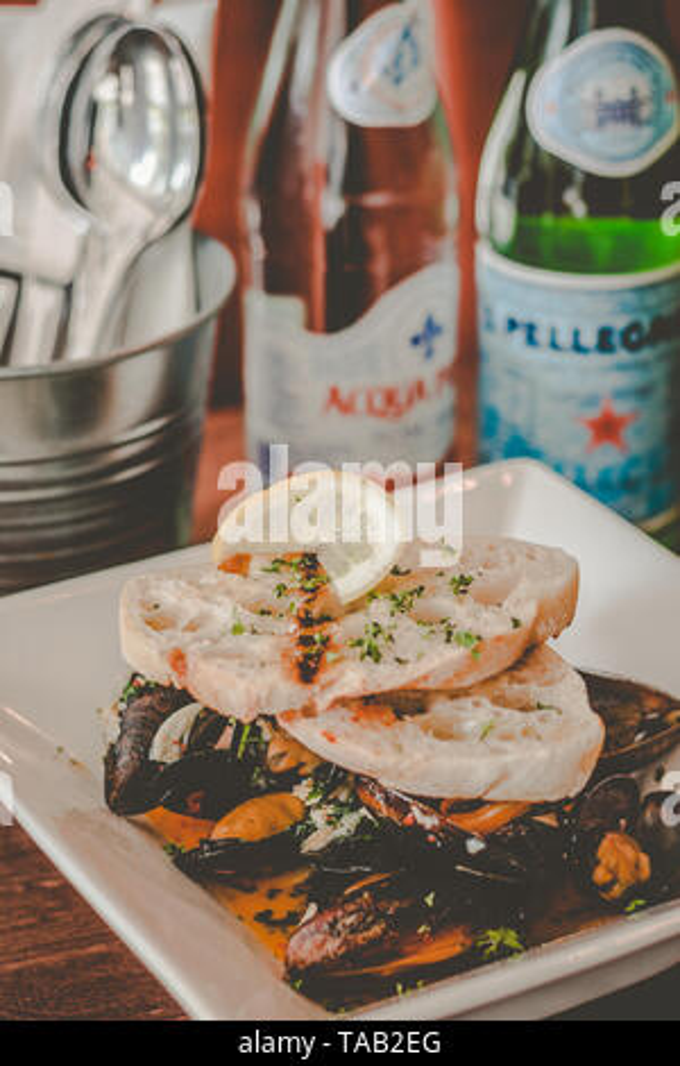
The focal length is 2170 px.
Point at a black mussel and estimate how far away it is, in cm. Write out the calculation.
Position in the image: (395, 928)
Opposite edges: (289, 949), (513, 906)
Size in pixels = sqrt((513 - 289)^2 + (949 - 906)^2) = 228 px
Actual size ≈ 5.6 cm
Depth = focal length * actual size / size in pixels = 2170 * 5.6 / 228 = 53.3 cm
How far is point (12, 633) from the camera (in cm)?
61.6
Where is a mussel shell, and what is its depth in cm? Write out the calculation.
Position in the image: (440, 840)
Opposite edges: (359, 794), (527, 883)
Size in pixels = sqrt((527 - 359)^2 + (883 - 794)^2) = 190 px
Actual size ≈ 4.7 cm
Depth = focal length * actual size / size in pixels = 2170 * 4.7 / 190 = 53.7 cm
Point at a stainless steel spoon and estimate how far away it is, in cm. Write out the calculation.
Position in the image: (128, 162)
Opposite edges: (91, 357), (153, 28)
Size in pixels = sqrt((153 - 91)^2 + (357 - 28)^2) = 335 px
Actual size ≈ 11.4 cm
Depth = focal length * actual size / size in pixels = 2170 * 11.4 / 335 = 73.8 cm
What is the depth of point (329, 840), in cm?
56.4
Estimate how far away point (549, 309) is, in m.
0.751
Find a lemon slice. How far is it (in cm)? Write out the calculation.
Position in the image: (320, 527)
Opposite edges: (225, 518), (404, 538)
Size in pixels = sqrt((404 - 225)^2 + (538 - 518)^2) = 180 px
Actual size ≈ 5.0 cm
Depth = focal length * actual size / size in pixels = 2170 * 5.0 / 180 = 60.3 cm
